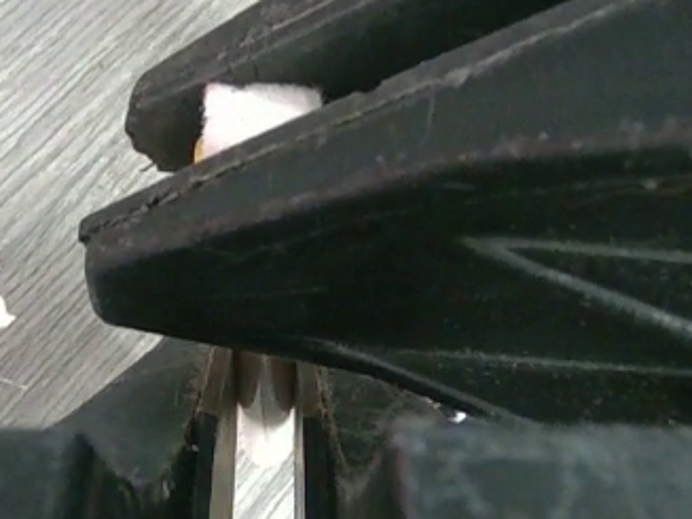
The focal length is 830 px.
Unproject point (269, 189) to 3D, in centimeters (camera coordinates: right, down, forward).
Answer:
(-0.6, -0.5, 6.4)

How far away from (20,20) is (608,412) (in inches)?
7.83

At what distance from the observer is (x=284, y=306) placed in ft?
0.249

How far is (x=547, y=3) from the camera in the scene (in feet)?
0.218

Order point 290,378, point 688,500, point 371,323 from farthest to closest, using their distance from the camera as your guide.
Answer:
point 290,378 > point 371,323 > point 688,500

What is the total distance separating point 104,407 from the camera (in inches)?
3.46

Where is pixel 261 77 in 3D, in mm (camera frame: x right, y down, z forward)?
(-8, -17, 76)

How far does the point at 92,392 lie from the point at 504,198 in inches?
2.16

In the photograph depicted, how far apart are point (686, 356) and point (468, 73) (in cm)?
3.7

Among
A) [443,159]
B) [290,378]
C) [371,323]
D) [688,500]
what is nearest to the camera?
[688,500]

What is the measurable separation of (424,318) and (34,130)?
0.178 m

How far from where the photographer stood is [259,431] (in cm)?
13.2

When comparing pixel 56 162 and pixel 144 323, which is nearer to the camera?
pixel 144 323

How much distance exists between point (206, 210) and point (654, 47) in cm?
3.6

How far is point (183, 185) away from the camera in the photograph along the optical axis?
71 millimetres

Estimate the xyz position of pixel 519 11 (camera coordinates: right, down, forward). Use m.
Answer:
(0.014, -0.020, 0.067)

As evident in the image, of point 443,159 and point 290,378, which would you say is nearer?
point 443,159

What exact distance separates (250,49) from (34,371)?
0.555 ft

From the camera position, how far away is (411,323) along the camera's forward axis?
0.253 feet

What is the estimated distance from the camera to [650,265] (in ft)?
0.211

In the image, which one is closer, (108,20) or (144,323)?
(144,323)

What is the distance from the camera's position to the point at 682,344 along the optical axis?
0.074 metres

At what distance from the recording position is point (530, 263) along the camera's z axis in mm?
66
